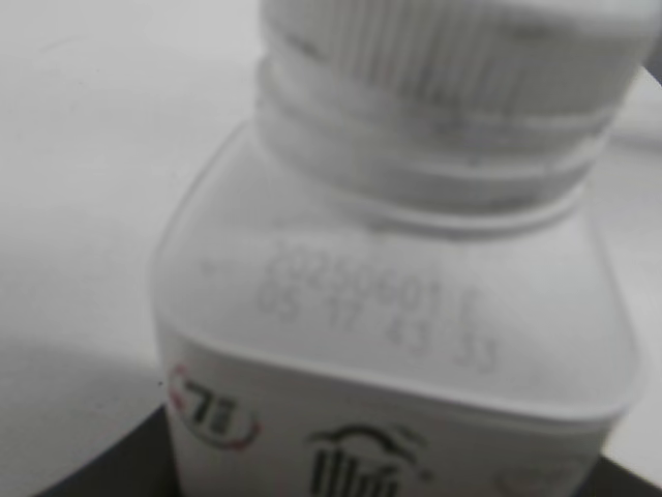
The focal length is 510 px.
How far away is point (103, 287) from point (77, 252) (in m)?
0.019

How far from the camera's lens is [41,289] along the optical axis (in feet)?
0.555

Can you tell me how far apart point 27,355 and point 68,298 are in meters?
0.022

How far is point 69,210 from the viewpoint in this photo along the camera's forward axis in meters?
0.195

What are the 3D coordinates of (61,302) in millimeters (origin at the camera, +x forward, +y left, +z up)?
(167, 89, -22)

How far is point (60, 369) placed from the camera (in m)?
0.151

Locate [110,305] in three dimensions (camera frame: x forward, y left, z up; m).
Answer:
(0.170, 0.074, -0.024)

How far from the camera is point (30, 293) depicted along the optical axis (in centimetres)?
16.7

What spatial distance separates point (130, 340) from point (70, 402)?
0.078 ft

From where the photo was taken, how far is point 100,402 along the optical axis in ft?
0.478

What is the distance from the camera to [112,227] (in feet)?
0.637

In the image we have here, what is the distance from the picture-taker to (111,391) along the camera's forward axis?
0.486 ft

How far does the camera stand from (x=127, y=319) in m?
0.166

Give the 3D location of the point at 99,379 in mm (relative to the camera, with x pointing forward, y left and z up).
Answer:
(151, 69, -43)

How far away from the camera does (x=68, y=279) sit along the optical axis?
174mm
